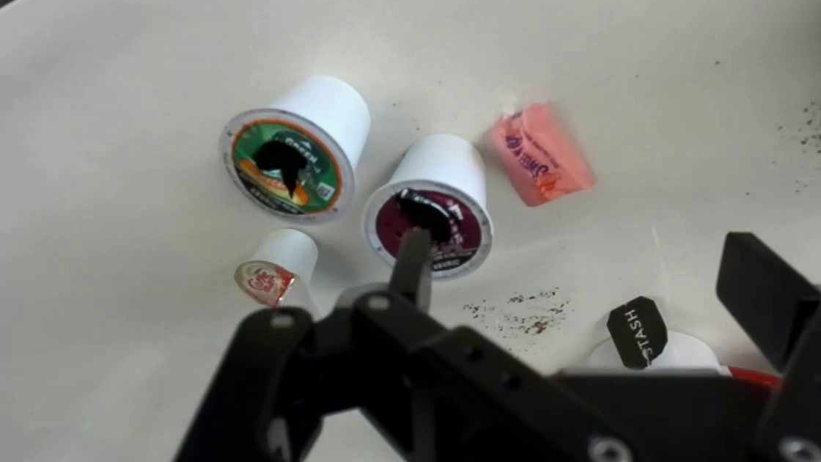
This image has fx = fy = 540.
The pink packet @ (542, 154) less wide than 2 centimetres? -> no
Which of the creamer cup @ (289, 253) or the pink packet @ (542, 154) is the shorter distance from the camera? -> From the camera's viewpoint, the closer of the creamer cup @ (289, 253) and the pink packet @ (542, 154) is the pink packet.
